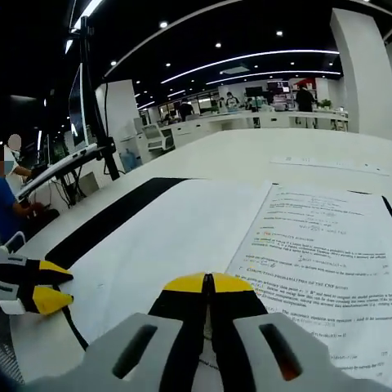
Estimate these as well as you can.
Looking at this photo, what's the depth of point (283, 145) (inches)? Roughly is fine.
About 19in

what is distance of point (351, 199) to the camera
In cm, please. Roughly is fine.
About 15cm

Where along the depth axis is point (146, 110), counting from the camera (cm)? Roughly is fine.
About 519cm

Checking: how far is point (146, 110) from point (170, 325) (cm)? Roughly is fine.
About 618cm

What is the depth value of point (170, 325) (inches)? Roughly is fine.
About 2in

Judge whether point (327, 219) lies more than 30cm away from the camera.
No

